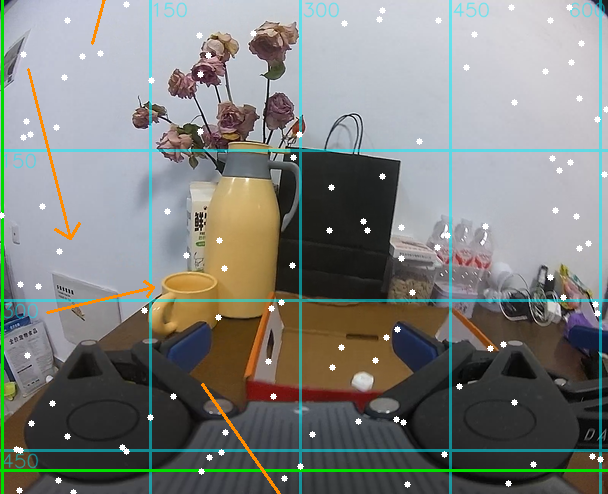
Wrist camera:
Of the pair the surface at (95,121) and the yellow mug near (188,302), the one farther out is the surface at (95,121).
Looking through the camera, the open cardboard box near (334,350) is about forty-three centimetres away.
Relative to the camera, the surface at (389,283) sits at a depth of sixty-two centimetres.
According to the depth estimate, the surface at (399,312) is forty-six centimetres from the camera.
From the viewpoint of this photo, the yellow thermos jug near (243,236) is forty-seven centimetres away.
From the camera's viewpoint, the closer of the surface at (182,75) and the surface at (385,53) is the surface at (182,75).
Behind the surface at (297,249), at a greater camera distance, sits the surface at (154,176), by eleven centimetres.
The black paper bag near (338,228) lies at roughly sixty centimetres from the camera.
